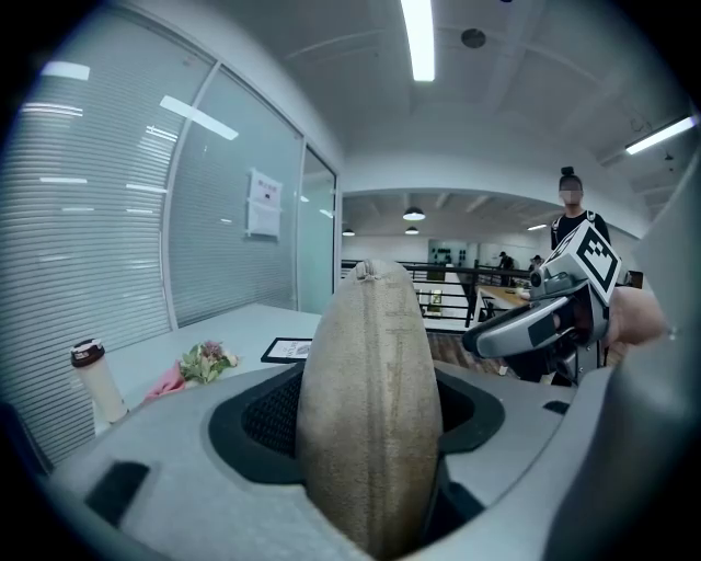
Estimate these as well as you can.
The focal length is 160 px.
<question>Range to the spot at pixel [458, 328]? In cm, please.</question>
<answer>The depth is 223.1 centimeters.</answer>
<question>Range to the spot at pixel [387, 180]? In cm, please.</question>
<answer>The depth is 220.1 centimeters.</answer>
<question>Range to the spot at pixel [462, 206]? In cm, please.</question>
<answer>The depth is 372.2 centimeters.</answer>
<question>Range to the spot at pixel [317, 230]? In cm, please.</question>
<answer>The depth is 192.0 centimeters.</answer>
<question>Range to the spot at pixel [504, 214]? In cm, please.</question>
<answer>The depth is 333.9 centimeters.</answer>
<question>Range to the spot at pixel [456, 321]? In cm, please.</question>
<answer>The depth is 243.6 centimeters.</answer>
